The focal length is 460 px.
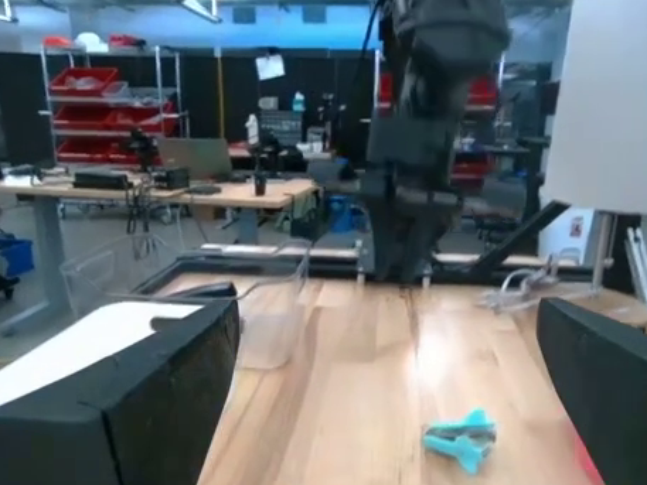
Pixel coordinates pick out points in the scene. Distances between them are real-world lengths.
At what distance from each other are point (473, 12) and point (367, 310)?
1.422ft

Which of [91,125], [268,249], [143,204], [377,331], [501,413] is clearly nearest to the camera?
[501,413]

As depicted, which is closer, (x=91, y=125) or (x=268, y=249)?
(x=268, y=249)

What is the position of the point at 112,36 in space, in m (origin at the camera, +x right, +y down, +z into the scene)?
(-2.269, -2.231, 5.053)

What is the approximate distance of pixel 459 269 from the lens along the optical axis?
2.483 feet

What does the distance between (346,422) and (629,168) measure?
1.344ft

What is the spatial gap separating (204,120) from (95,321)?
4.880m

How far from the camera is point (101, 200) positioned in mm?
2231

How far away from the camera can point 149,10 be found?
196.33 inches

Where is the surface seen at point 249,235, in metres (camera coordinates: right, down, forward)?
(-0.365, -0.036, 2.325)

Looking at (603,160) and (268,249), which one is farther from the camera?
(268,249)

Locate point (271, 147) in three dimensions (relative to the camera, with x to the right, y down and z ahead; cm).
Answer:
(-34.4, -63.2, 308.0)

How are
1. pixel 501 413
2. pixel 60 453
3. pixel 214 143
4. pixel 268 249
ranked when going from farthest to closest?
pixel 214 143 > pixel 268 249 > pixel 501 413 > pixel 60 453

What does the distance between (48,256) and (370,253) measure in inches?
102.50

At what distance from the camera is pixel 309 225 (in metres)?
2.263

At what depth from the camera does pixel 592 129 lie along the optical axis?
503 mm

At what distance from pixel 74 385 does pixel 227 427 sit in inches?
14.53

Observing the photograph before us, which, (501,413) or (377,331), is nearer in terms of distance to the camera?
(501,413)

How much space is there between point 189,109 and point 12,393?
503.7 centimetres

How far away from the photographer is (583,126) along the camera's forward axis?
0.512m

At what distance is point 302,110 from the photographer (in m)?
4.785

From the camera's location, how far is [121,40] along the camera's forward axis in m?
4.781

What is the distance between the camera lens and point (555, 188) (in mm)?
558
